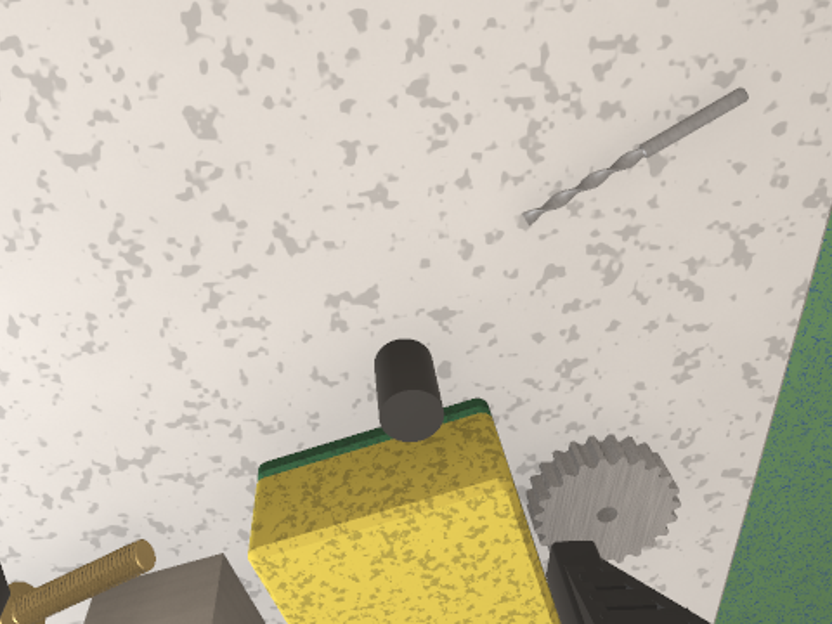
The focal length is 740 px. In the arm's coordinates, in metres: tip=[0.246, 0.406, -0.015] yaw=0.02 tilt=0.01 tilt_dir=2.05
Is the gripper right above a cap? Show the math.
Cap: at (408, 390)
Where the gripper would land: (297, 336)
Offset right in the image: about 0.028 m
Offset up in the image: about -0.002 m
Image right, in the arm's axes = (cos(yaw), sin(yaw)) = (cos(0.02), sin(0.02)) = (1.000, 0.020)
Image up, in the arm's axes = (-sin(yaw), cos(yaw)) = (-0.020, 1.000)
Move = offset right * image right + offset up * image up = 0.028 * (1.000, 0.020) + (-0.002) * (-0.020, 1.000) = (0.028, -0.001) m
Goal = tip + move = (0.246, 0.406) + (0.028, -0.001) = (0.274, 0.405) m
Length of the move = sqrt(0.028^2 + (-0.001)^2) = 0.028 m
Lined up (within 0.02 m)? 0.028 >= 0.02, so no
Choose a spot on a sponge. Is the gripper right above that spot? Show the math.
Sponge: at (399, 531)
Where the gripper would land: (297, 336)
Offset right in the image: about 0.025 m
Offset up in the image: about -0.036 m
Image right, in the arm's axes = (cos(yaw), sin(yaw)) = (cos(0.02), sin(0.02)) = (1.000, 0.020)
Image up, in the arm's axes = (-sin(yaw), cos(yaw)) = (-0.020, 1.000)
Move = offset right * image right + offset up * image up = 0.025 * (1.000, 0.020) + (-0.036) * (-0.020, 1.000) = (0.026, -0.035) m
Goal = tip + move = (0.246, 0.406) + (0.026, -0.035) = (0.272, 0.371) m
Length of the move = sqrt(0.026^2 + (-0.035)^2) = 0.044 m
Lined up (within 0.02 m)? 0.044 >= 0.02, so no
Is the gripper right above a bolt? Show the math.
Bolt: at (77, 585)
Where the gripper would land: (297, 336)
Offset right in the image: about -0.070 m
Offset up in the image: about -0.079 m
Image right, in the arm's axes = (cos(yaw), sin(yaw)) = (cos(0.02), sin(0.02)) = (1.000, 0.020)
Image up, in the arm's axes = (-sin(yaw), cos(yaw)) = (-0.020, 1.000)
Move = offset right * image right + offset up * image up = -0.070 * (1.000, 0.020) + (-0.079) * (-0.020, 1.000) = (-0.068, -0.080) m
Goal = tip + move = (0.246, 0.406) + (-0.068, -0.080) = (0.178, 0.326) m
Length of the move = sqrt((-0.068)^2 + (-0.080)^2) = 0.105 m
Lined up (within 0.02 m)? 0.105 >= 0.02, so no
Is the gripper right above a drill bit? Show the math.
Drill bit: at (645, 149)
Where the gripper would land: (297, 336)
Offset right in the image: about 0.083 m
Offset up in the image: about 0.051 m
Image right, in the arm's axes = (cos(yaw), sin(yaw)) = (cos(0.02), sin(0.02)) = (1.000, 0.020)
Image up, in the arm's axes = (-sin(yaw), cos(yaw)) = (-0.020, 1.000)
Move = offset right * image right + offset up * image up = 0.083 * (1.000, 0.020) + 0.051 * (-0.020, 1.000) = (0.082, 0.053) m
Goal = tip + move = (0.246, 0.406) + (0.082, 0.053) = (0.328, 0.459) m
Length of the move = sqrt(0.082^2 + 0.053^2) = 0.098 m
Lined up (within 0.02 m)? 0.098 >= 0.02, so no
